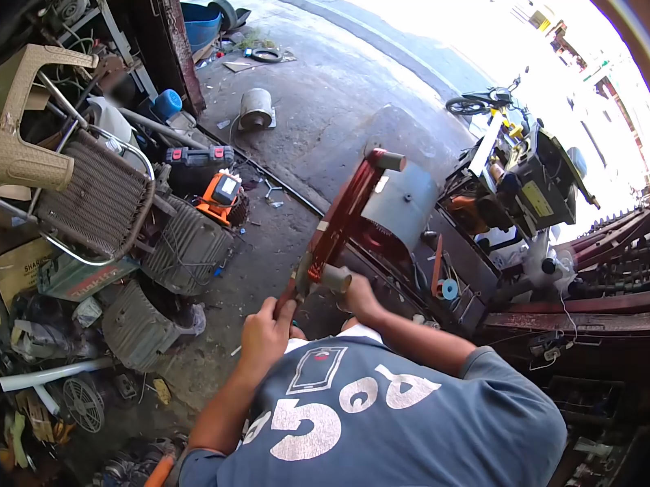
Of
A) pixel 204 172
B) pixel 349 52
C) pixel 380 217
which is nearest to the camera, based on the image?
pixel 380 217

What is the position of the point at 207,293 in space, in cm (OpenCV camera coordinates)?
(-67.4, 28.8, 130.6)

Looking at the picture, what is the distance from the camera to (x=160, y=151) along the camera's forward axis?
1.04 metres

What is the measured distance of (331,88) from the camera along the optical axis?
1929 mm

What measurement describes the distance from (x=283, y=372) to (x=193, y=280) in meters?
0.80

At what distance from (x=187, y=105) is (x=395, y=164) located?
5.253 ft

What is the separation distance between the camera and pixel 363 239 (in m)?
1.06

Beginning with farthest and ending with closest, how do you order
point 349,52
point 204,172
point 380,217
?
1. point 349,52
2. point 204,172
3. point 380,217

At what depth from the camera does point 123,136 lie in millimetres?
626

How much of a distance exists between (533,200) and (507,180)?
197 mm

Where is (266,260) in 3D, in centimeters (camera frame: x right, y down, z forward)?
(-33.8, 10.0, 140.9)

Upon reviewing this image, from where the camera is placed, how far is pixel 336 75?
2106 mm

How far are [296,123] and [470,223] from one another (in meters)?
1.35

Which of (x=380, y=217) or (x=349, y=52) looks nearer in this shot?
(x=380, y=217)

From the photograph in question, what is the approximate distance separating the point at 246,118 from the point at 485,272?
1.75 m

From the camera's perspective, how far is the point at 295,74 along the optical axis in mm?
1868

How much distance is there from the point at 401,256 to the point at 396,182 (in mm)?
411

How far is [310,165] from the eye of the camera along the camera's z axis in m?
1.56

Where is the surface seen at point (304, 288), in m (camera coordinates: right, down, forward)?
(-0.036, 0.081, 0.440)

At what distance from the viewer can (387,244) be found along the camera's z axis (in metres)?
1.12

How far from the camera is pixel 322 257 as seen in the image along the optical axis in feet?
1.49
